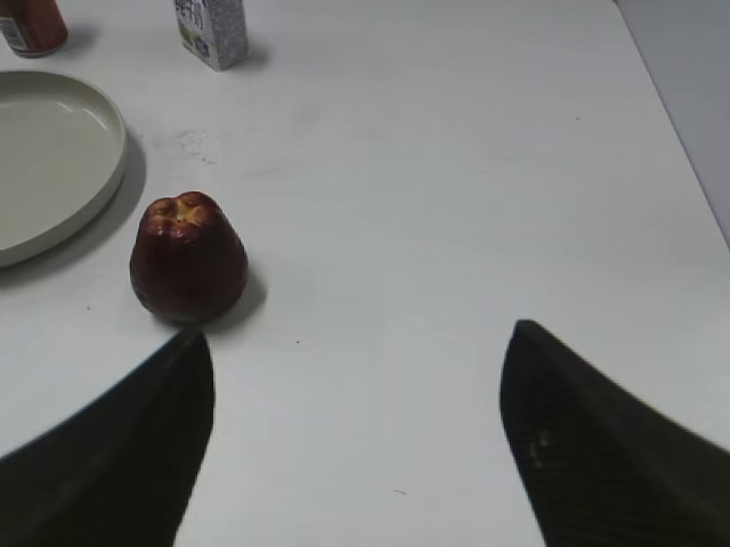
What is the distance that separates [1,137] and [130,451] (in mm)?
497

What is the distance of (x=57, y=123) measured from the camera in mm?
486

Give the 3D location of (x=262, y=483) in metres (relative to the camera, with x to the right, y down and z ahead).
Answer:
(-0.059, 0.130, 0.316)

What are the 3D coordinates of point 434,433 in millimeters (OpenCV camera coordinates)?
(39, 107, 332)

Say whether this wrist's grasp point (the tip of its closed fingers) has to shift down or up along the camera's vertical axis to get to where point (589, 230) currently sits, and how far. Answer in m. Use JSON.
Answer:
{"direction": "up", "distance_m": 0.042}

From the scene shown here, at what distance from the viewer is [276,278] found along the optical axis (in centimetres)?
40.0

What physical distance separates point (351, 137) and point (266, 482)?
0.958 feet

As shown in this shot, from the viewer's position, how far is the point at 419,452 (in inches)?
12.81

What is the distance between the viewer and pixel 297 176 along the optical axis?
46.2 centimetres

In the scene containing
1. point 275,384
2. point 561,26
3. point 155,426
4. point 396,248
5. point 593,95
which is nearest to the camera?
point 155,426

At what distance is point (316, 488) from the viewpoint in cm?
31.5

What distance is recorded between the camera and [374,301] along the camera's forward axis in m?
0.39

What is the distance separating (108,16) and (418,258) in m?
0.46

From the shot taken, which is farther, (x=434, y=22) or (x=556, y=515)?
(x=434, y=22)

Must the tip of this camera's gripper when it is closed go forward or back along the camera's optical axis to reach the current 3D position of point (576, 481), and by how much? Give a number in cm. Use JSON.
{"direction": "back", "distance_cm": 3.2}

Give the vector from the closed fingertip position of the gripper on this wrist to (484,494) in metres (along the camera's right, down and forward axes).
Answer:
(0.066, 0.108, 0.190)

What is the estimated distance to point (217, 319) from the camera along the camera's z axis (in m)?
0.38

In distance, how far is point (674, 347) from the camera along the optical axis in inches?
14.38

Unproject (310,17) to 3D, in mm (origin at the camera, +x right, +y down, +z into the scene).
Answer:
(-61, -253, 604)

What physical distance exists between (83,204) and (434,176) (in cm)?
26.3

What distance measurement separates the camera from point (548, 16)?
598mm

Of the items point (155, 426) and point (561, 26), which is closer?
point (155, 426)

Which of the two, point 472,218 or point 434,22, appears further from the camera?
point 434,22

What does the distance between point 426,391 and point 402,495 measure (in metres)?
0.06

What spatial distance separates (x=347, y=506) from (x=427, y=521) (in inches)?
1.73

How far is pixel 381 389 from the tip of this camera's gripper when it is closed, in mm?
235

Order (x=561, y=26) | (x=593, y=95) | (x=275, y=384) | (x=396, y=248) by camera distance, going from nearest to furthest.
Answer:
(x=275, y=384), (x=396, y=248), (x=593, y=95), (x=561, y=26)
